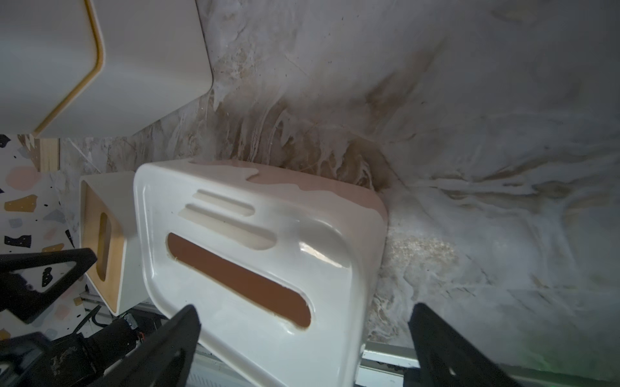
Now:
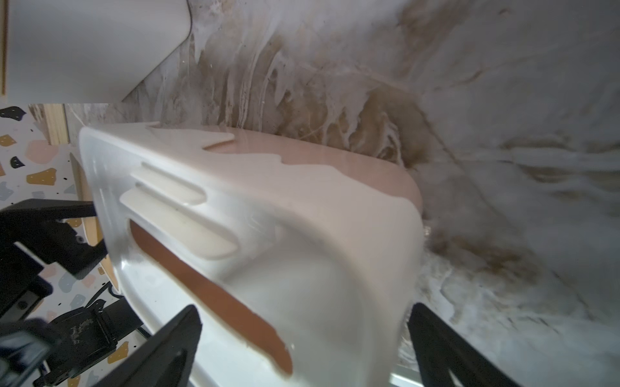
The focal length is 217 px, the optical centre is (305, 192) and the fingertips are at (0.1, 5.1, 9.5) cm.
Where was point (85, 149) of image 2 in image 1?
[140, 180]
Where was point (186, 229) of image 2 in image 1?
[237, 233]
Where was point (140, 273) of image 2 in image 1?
[175, 277]
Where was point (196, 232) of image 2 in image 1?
[244, 234]
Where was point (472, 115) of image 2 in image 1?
[412, 159]
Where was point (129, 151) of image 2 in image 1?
[188, 181]
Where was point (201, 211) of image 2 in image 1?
[248, 221]
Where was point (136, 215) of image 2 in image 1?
[186, 229]
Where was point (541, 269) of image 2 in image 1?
[460, 254]
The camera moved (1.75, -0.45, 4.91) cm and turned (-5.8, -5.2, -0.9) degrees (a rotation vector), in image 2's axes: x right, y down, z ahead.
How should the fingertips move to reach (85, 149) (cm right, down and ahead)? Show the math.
In image 1: (140, 180)
Lens distortion: small
Without the rotation = (140, 180) rotated by (5.8, 5.2, 0.9) degrees = (168, 157)
Disparity in x = 168 - 85 = 83 px
Pixels from centre = 168 - 305 = -137 px
Depth = (focal length * move right - pixels from centre * move ahead) / disparity = (217 * 1.75 - (-137) * 4.91) / 83 = (379.75 - (-672.67)) / 83 = 1052.42 / 83 = 12.7 cm
Right of the camera ≈ -12.9 cm
Down from the camera ≈ -2.3 cm
From the fingertips = (right, down, depth) - fingertips = (-12.9, -2.3, 12.7) - (0.1, 5.1, 9.5) = (-13.0, -7.4, 3.2) cm
If I closed now, would that point be between the fingertips? no
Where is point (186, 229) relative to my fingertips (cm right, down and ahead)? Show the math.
In image 1: (237, 233)
Lens distortion: small
Without the rotation = (237, 233) rotated by (5.8, 5.2, 0.9) degrees = (258, 209)
Disparity in x = 258 - 186 = 72 px
Pixels from centre = 258 - 305 = -47 px
Depth = (focal length * move right - pixels from centre * move ahead) / disparity = (217 * 1.75 - (-47) * 4.91) / 72 = (379.75 - (-230.77)) / 72 = 610.52 / 72 = 8.5 cm
Right of the camera ≈ -4.7 cm
Down from the camera ≈ 1.3 cm
From the fingertips = (right, down, depth) - fingertips = (-4.7, 1.3, 8.5) - (0.1, 5.1, 9.5) = (-4.8, -3.8, -1.0) cm
If I closed now, would that point be between the fingertips? no
